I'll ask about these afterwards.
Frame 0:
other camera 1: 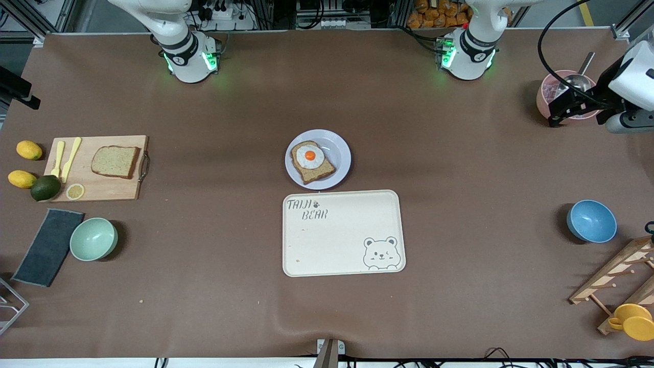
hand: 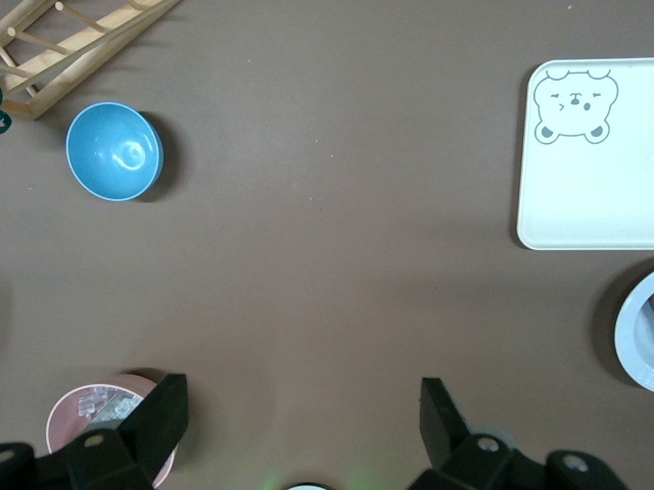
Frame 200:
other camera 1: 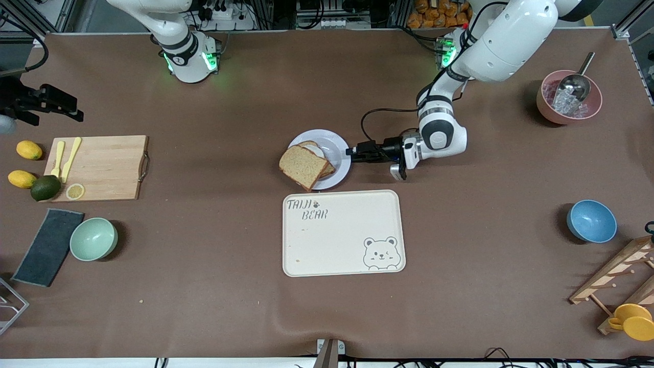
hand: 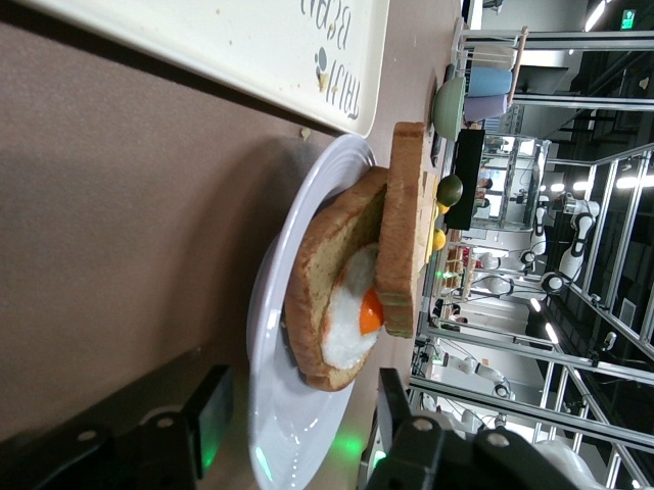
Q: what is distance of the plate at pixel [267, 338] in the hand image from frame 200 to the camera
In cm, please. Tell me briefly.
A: 15.7 centimetres, roughly.
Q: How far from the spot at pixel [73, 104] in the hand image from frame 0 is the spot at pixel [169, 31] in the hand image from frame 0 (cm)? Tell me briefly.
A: roughly 18.5 centimetres
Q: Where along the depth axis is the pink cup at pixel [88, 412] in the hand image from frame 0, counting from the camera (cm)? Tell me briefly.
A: Roughly 63.5 centimetres from the viewpoint.
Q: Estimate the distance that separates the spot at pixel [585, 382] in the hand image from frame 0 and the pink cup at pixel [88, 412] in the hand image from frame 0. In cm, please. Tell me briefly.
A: Looks like 80.5 centimetres.
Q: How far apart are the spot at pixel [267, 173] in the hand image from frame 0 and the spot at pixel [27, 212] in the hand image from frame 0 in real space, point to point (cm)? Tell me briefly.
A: About 39.4 centimetres.
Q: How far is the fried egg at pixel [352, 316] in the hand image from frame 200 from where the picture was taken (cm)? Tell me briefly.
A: 25.1 centimetres, roughly.
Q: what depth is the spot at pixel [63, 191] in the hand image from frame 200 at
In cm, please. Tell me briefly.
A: Close to 10.4 centimetres.
